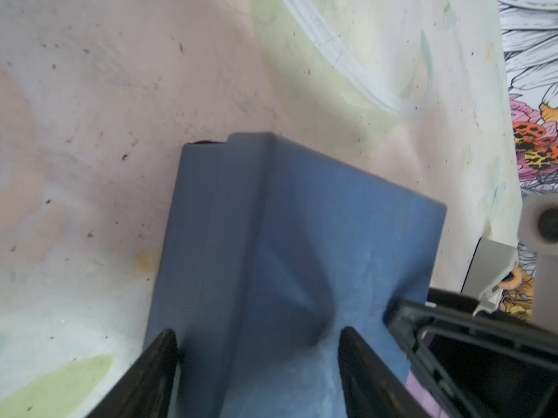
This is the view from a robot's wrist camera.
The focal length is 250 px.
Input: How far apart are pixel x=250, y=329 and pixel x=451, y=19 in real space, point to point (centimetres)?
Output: 36.4 centimetres
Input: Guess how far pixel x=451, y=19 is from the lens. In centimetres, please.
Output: 28.5 centimetres
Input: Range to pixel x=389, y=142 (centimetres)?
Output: 24.6 centimetres
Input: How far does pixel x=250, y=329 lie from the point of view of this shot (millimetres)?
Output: 75 millimetres
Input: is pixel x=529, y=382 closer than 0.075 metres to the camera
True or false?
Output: False
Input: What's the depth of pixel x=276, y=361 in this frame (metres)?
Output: 0.083 metres
